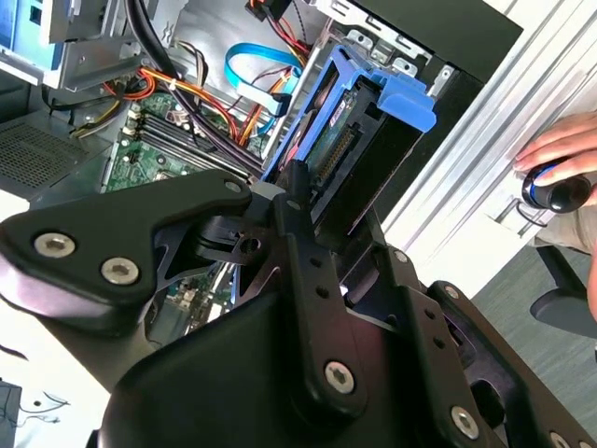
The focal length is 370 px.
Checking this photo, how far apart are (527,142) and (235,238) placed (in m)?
0.43

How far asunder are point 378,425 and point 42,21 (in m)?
0.26

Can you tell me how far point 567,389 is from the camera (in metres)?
1.88

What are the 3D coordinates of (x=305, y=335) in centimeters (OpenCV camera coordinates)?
(0.1, 2.1, 7.0)

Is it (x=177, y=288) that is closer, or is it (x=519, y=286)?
(x=177, y=288)

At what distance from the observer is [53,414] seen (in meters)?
1.93

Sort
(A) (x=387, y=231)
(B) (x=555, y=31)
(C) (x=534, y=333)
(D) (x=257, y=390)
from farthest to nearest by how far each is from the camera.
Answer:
1. (C) (x=534, y=333)
2. (A) (x=387, y=231)
3. (B) (x=555, y=31)
4. (D) (x=257, y=390)

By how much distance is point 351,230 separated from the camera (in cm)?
13.5

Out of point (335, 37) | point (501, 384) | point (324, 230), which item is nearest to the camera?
point (501, 384)

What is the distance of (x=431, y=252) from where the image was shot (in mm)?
503

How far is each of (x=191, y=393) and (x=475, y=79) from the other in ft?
0.80

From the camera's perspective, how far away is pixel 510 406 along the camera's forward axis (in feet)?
0.29

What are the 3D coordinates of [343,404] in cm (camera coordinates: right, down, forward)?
(0.8, 3.0, 6.1)

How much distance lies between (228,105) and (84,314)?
1.242ft

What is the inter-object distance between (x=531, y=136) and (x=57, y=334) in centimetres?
48.9

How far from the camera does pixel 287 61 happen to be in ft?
0.95

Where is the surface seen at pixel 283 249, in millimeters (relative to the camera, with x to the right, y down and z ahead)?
(-4, 7, 95)

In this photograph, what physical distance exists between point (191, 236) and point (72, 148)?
0.36 metres

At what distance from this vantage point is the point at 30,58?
23.5 centimetres

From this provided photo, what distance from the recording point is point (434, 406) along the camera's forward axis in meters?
0.07

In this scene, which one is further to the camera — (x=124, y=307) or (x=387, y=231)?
(x=387, y=231)

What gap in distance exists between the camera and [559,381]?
1.86 meters

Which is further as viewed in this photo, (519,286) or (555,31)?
(519,286)
